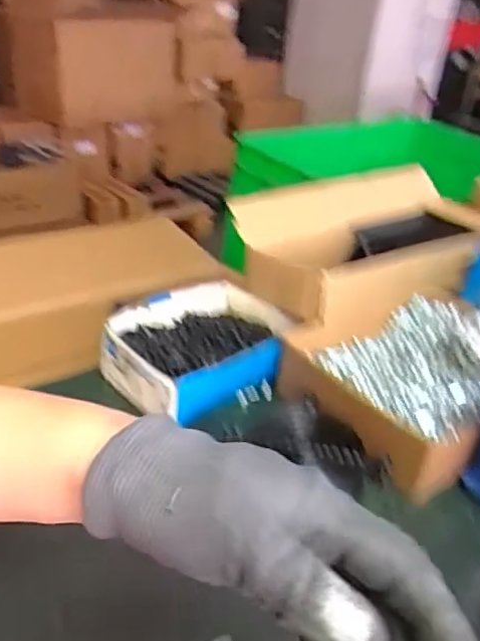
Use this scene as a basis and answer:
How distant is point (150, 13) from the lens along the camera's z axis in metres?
2.493

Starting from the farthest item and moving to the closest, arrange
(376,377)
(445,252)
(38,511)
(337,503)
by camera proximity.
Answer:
(445,252), (376,377), (38,511), (337,503)

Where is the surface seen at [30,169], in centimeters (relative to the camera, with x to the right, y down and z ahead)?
(-78.5, -56.5, 230.2)

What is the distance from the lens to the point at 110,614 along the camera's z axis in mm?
321

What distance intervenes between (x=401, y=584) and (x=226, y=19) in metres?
2.823

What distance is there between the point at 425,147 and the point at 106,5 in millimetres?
1616

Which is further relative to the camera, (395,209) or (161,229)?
(161,229)

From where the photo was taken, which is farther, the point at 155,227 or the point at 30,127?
the point at 30,127

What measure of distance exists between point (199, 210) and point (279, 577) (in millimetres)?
2667

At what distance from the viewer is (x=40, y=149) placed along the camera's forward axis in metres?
2.286

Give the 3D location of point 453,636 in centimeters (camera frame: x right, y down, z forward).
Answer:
(7.5, 11.1, 21.2)

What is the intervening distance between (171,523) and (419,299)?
462mm

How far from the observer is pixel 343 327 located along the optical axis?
560 mm

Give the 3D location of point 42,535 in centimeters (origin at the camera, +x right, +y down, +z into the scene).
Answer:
(-11.8, 12.8, 35.5)

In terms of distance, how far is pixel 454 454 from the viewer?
44.2 cm

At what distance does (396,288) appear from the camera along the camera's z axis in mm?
601

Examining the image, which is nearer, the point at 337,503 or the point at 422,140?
the point at 337,503

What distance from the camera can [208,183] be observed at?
283.0cm

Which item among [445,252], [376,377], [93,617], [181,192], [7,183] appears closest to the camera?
[93,617]

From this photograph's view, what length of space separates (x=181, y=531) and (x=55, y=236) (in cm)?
89.9

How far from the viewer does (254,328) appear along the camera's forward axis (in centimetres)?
59.2

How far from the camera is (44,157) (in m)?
2.309

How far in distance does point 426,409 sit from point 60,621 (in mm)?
333
